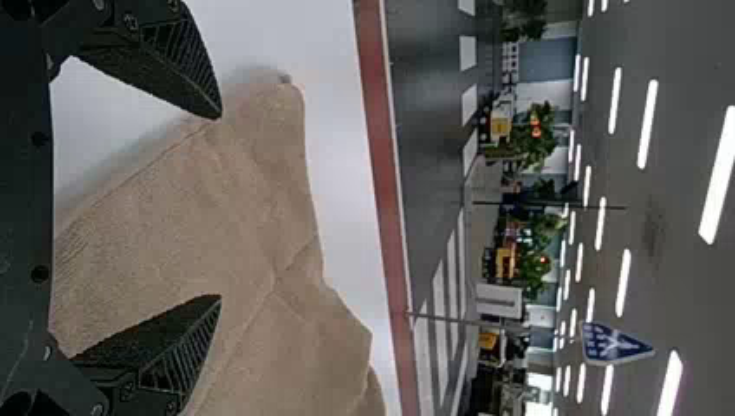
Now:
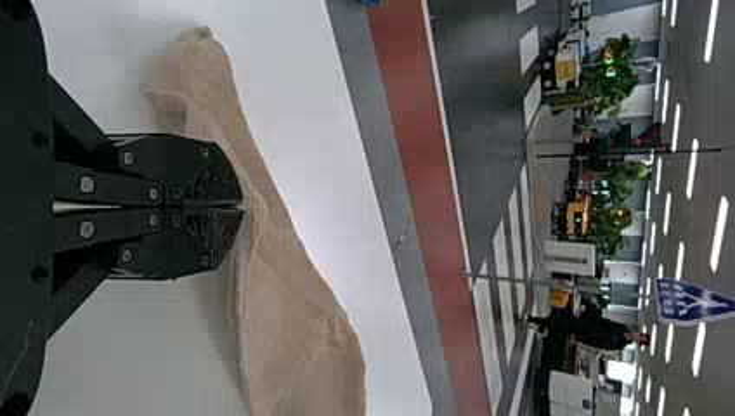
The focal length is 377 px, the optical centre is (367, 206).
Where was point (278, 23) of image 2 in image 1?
[320, 38]
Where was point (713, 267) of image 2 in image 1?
[618, 313]
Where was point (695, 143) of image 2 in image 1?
[603, 200]
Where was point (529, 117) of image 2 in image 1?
[467, 165]
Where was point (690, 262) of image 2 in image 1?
[599, 308]
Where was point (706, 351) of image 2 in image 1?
[613, 392]
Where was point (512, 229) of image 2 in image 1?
[449, 271]
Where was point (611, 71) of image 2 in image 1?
[536, 132]
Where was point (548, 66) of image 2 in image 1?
[484, 122]
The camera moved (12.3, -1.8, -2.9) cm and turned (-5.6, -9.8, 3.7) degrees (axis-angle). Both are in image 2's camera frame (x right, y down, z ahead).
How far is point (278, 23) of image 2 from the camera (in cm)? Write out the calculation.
In image 1: (320, 38)
Lens distortion: small
Corrected for the turn = (320, 38) rotated by (5.6, 9.8, -3.7) degrees = (372, -5)
Shift in x = 372 - 278 = 94 px
Pixels from centre = 372 - 367 = 5 px
Depth = (focal length * move right - pixels from centre * move ahead) / shift = (377 * 12.3 - 5 * (-2.9)) / 94 = (4637.1 - (-14.5)) / 94 = 4651.6 / 94 = 49.5 cm
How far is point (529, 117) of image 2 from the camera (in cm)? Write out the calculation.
In image 1: (467, 165)
Lens distortion: small
Corrected for the turn = (467, 165) rotated by (5.6, 9.8, -3.7) degrees = (538, 114)
Shift in x = 538 - 529 = 9 px, too small to triangulate
Estimated depth ≈ 679.0 cm
